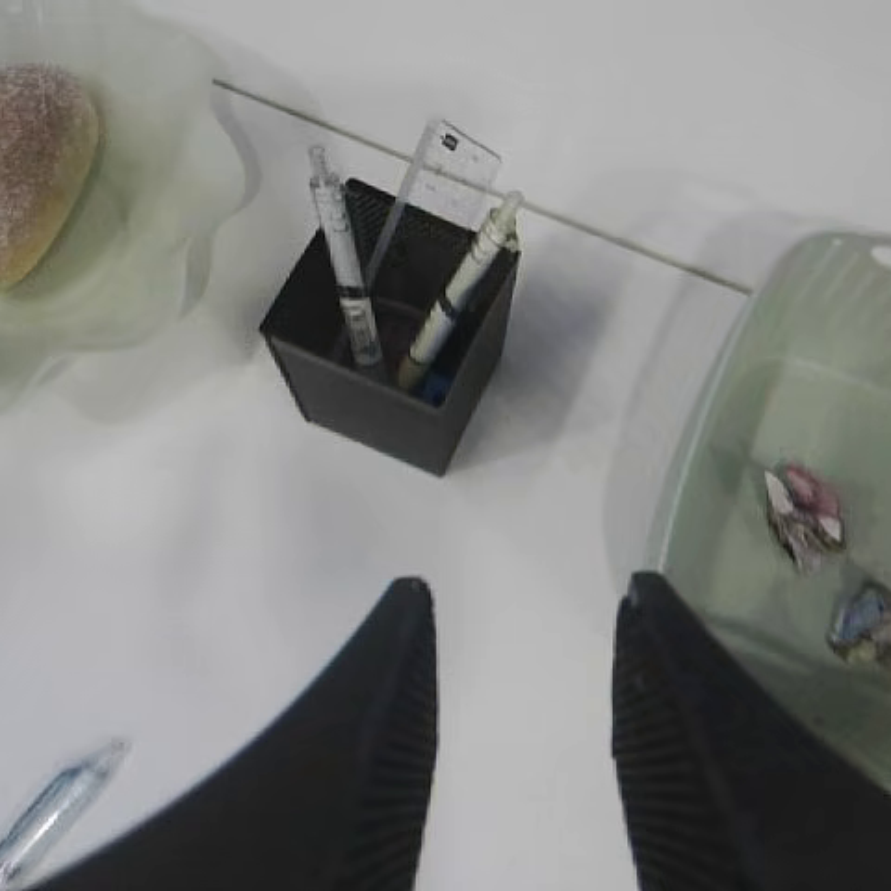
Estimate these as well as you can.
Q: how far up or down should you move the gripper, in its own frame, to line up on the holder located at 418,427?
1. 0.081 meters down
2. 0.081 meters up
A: 1. 0.081 meters down
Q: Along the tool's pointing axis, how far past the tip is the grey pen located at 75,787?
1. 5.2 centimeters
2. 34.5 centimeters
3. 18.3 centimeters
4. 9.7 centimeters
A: 3. 18.3 centimeters
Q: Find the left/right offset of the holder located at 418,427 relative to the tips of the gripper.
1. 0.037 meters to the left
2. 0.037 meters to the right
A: 1. 0.037 meters to the left
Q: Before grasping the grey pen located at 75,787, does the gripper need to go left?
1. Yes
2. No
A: 1. Yes
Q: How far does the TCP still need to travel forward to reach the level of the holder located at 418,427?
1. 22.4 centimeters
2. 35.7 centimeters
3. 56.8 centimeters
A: 1. 22.4 centimeters
